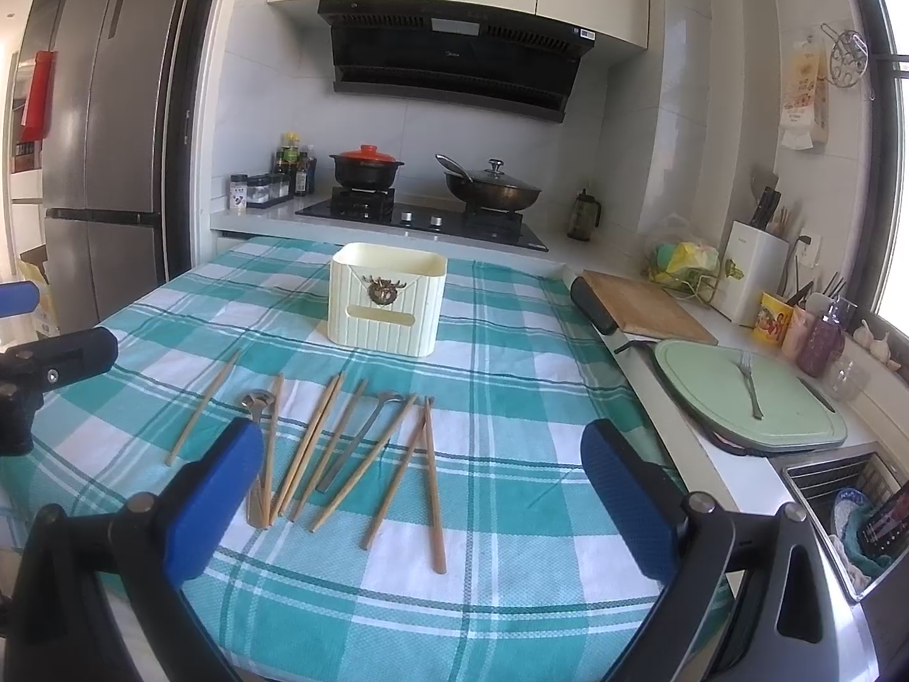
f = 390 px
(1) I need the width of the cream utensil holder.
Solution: 15.7 cm
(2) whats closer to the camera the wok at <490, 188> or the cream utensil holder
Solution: the cream utensil holder
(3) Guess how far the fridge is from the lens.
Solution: 93.1 cm
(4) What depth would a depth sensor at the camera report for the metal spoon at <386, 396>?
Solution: 45.5 cm
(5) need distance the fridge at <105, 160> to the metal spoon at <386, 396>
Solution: 129.3 cm
